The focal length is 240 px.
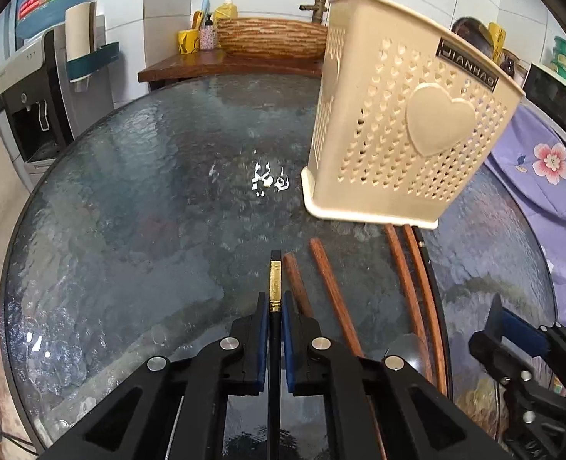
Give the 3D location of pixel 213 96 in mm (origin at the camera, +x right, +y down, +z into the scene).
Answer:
(-112, -219, 330)

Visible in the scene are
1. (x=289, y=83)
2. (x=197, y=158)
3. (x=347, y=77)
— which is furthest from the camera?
(x=289, y=83)

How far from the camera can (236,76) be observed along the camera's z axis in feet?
1.389

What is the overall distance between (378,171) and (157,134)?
0.810 ft

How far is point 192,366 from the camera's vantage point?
64 mm

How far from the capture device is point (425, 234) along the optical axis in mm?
188

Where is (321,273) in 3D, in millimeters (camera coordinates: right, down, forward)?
(25, 28, 149)

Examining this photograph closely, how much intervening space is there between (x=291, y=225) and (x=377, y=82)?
11.3 cm

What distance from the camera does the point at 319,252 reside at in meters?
0.152

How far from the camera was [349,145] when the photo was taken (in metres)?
0.131

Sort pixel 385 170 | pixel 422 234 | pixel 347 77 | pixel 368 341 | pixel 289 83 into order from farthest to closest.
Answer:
pixel 289 83, pixel 422 234, pixel 385 170, pixel 368 341, pixel 347 77

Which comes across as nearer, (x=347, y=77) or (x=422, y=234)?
(x=347, y=77)

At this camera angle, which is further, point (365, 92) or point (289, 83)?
point (289, 83)

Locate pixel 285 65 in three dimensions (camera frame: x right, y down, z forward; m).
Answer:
(0.010, -0.451, 0.535)

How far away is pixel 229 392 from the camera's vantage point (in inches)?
2.52

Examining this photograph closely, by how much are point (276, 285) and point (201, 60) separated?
74.1 centimetres

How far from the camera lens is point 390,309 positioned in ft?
0.455

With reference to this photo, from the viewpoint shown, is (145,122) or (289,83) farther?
(289,83)

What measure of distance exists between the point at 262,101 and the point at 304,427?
38.6 cm

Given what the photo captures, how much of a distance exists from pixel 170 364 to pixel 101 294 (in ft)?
0.307

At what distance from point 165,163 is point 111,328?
0.524ft

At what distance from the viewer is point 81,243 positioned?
135 mm

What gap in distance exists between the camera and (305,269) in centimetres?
15.1
